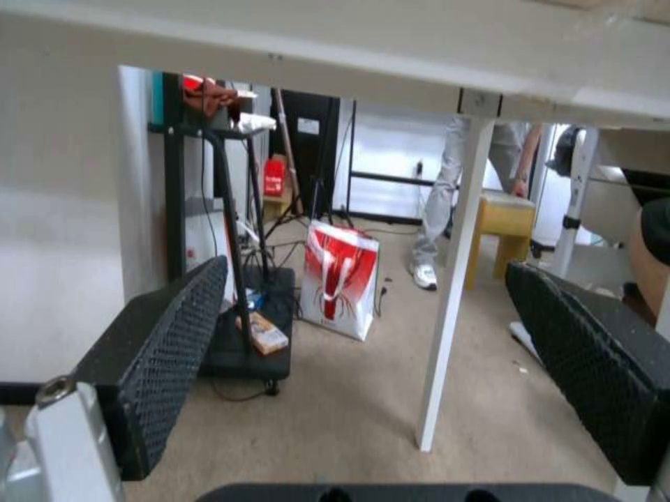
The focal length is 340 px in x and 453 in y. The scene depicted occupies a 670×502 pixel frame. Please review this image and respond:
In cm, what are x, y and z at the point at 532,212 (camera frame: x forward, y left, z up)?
(193.5, -111.8, 17.1)

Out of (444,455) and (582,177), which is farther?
(582,177)

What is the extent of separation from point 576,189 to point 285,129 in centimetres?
201.1

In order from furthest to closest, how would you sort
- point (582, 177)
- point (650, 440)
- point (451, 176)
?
point (451, 176) > point (582, 177) > point (650, 440)

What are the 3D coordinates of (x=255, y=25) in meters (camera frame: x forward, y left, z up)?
(0.221, 0.054, 0.112)

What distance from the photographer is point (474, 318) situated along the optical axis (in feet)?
5.487

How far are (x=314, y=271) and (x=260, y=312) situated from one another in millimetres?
250

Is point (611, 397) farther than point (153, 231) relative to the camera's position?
No

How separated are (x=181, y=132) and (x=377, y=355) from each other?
0.882 meters

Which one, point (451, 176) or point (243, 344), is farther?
point (451, 176)

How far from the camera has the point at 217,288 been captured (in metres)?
0.110

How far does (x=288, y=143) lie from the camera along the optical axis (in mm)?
2700

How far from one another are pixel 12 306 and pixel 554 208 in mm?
3319

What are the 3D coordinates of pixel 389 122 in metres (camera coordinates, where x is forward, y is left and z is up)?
(2.837, -0.436, 0.814)

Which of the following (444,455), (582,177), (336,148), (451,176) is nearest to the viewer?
(444,455)

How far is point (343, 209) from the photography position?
116.16 inches

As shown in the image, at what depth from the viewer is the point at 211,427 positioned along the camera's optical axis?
917mm

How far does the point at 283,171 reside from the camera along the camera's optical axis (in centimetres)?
255.8

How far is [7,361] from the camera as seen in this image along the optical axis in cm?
86.6

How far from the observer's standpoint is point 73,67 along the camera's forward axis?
72.8cm

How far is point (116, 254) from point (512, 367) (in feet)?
4.584

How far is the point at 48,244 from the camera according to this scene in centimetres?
80.8

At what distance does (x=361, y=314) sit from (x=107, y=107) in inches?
37.99
